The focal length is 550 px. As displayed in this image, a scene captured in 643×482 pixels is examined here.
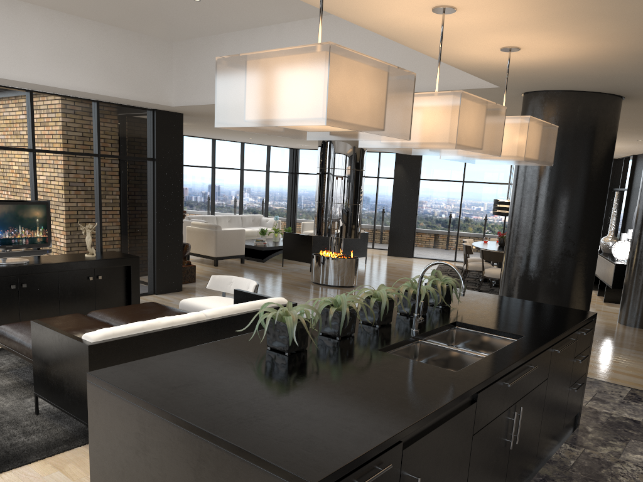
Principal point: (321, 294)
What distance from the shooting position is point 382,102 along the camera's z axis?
2013 millimetres

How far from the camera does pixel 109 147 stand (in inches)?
300

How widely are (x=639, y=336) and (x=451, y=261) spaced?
22.6 ft

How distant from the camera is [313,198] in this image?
53.8 feet

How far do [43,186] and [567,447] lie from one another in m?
6.60

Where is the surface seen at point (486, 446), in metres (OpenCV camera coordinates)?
(0.75, 0.70, 2.53)

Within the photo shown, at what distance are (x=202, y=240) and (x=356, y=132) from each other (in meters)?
9.61

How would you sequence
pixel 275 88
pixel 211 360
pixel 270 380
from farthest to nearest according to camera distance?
pixel 211 360, pixel 270 380, pixel 275 88

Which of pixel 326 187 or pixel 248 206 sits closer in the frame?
pixel 326 187

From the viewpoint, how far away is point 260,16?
6.14 m

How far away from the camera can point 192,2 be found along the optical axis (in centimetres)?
618

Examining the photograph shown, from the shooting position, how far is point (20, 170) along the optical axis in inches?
267

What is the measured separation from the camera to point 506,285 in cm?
525

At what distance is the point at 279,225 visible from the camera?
49.1ft

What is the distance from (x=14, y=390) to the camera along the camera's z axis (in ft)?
15.1

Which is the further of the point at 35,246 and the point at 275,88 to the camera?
the point at 35,246

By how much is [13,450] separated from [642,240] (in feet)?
26.7

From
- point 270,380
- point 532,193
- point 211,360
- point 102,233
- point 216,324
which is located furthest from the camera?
point 102,233

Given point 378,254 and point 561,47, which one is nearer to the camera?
point 561,47

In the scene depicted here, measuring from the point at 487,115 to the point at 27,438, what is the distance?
3.57 meters

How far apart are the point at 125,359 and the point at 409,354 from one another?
1984mm

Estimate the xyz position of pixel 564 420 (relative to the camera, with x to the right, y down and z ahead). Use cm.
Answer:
(160, 83, 365)

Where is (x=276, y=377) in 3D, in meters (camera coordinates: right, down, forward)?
(-0.18, 0.34, 2.27)
